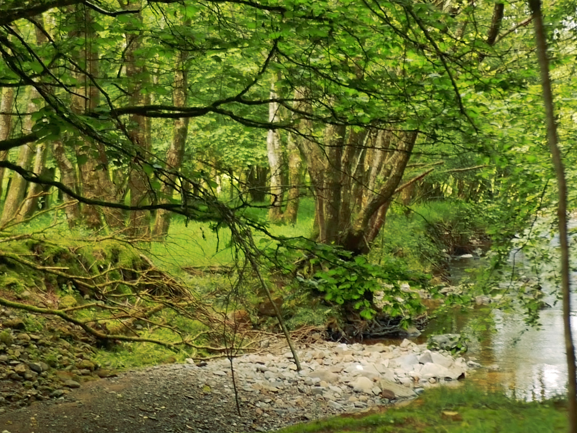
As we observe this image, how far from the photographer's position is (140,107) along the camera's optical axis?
5.31 meters

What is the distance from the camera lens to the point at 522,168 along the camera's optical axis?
24.0 feet

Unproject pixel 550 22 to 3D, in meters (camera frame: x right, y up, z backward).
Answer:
(3.17, 2.34, -8.00)

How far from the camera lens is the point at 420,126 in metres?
5.74

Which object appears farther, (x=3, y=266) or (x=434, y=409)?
(x=3, y=266)

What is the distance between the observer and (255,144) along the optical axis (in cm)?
2415

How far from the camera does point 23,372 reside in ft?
28.8

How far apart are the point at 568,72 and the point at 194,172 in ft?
40.5

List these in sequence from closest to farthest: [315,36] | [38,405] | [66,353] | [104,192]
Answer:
[315,36], [38,405], [66,353], [104,192]

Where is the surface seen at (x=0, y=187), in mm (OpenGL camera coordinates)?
(-6162, 610, -13619)

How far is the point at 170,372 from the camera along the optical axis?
33.8 feet

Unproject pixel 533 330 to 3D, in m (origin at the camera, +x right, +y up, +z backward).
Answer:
(4.99, -2.33, -13.25)

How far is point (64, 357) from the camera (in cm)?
974

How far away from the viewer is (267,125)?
5.40 metres

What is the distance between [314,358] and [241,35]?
281 inches

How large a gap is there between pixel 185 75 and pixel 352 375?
19.1 ft

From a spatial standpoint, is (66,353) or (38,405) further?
(66,353)

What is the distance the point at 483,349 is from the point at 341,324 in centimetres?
315

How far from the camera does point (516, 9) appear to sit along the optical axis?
39.9 ft

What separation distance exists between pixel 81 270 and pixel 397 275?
7.29 metres

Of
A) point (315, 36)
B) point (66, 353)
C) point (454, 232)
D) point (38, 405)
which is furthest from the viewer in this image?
point (454, 232)

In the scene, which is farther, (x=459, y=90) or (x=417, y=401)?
(x=417, y=401)

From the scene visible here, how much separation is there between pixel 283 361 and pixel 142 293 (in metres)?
3.55
